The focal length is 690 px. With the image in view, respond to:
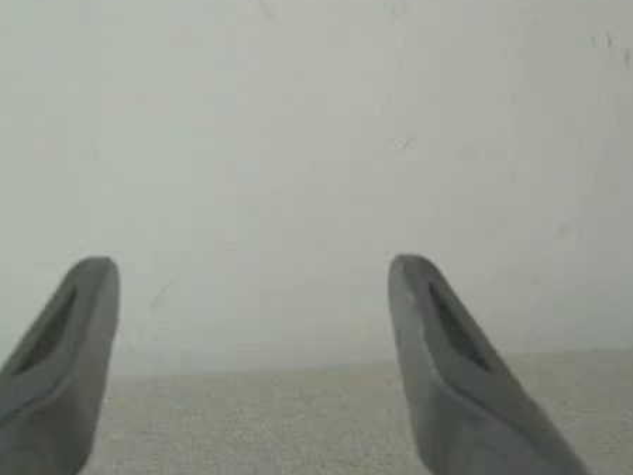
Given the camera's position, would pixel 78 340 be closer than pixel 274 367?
Yes

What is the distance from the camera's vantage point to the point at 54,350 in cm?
8.2

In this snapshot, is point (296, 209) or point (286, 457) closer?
point (286, 457)

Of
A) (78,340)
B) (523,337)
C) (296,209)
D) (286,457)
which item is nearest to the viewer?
(78,340)

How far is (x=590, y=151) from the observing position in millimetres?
596

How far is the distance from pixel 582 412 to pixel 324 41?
0.993 feet

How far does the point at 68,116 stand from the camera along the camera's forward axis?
0.503 m

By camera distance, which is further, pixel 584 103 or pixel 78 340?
pixel 584 103

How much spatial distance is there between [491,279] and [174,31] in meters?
0.346

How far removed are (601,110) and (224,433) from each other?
0.403m

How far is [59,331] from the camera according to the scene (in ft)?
0.287

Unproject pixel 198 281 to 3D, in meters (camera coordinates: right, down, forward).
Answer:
(-0.099, 0.036, 0.579)

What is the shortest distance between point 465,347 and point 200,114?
45.9 cm

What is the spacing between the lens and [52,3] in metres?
0.468

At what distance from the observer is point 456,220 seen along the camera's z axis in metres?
0.599

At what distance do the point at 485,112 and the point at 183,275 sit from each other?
27.8 centimetres

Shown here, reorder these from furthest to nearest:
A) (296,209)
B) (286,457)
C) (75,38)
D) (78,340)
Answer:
1. (296,209)
2. (75,38)
3. (286,457)
4. (78,340)

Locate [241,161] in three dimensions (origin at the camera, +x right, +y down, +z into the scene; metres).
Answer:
(-0.060, -0.060, 0.542)

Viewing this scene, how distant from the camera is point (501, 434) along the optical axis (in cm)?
7.3

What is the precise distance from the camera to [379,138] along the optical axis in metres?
0.555

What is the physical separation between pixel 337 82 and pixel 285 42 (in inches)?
2.01

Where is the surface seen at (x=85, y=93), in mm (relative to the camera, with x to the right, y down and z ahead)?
(-171, -106, 498)

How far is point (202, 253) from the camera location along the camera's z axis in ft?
1.867
